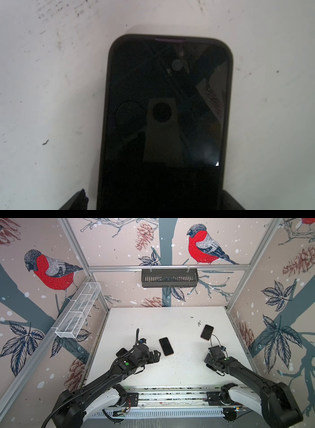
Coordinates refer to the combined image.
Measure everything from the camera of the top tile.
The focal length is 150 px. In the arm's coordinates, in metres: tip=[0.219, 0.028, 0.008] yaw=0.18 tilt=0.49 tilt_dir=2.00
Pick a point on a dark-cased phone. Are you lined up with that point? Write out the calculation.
Dark-cased phone: at (166, 120)
Going straight down, the gripper lands at: (149, 198)
Gap right in the picture ≈ 0.012 m
Gap up in the picture ≈ 0.047 m
Picture right, in the arm's axes = (cos(yaw), sin(yaw)) = (cos(0.18), sin(0.18)) = (0.984, 0.179)
Picture up, in the arm's axes = (-sin(yaw), cos(yaw)) = (-0.179, 0.984)
Move = gap right · picture right + gap up · picture up = 0.012 · (0.984, 0.179) + 0.047 · (-0.179, 0.984) = (0.003, 0.048) m
Target = tip + move = (0.219, 0.028) + (0.003, 0.048) = (0.222, 0.076) m
Length of the move = √(0.003² + 0.048²) = 0.048 m
Lined up (within 0.02 m)? 0.048 ≥ 0.02, so no
